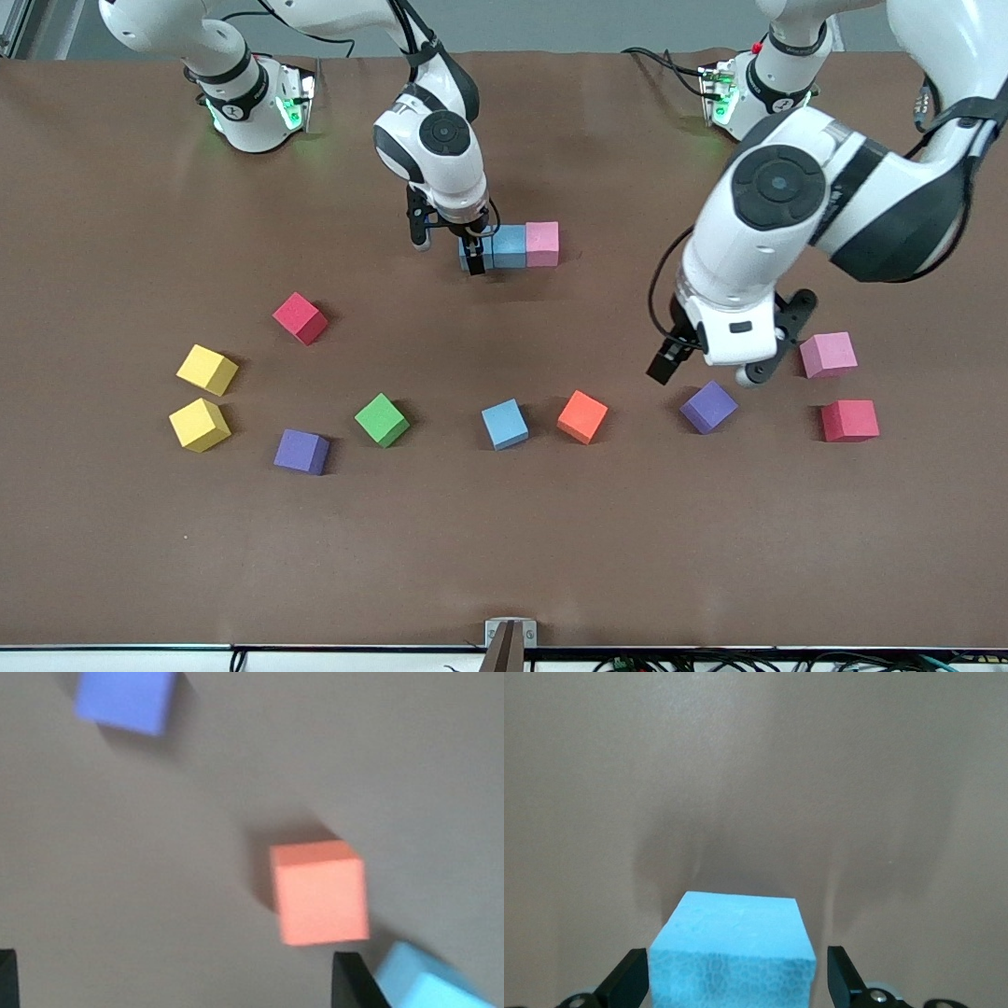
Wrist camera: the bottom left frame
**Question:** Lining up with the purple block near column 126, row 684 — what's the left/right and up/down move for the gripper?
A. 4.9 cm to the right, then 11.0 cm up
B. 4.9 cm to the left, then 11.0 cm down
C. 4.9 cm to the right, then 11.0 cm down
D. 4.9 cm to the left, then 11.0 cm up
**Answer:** D.

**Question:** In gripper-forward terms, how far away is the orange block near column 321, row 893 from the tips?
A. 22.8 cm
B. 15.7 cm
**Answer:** A.

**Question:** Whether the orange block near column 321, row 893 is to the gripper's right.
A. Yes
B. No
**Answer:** A.

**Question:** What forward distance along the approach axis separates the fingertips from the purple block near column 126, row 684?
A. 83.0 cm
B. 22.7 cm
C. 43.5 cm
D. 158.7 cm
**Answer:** B.

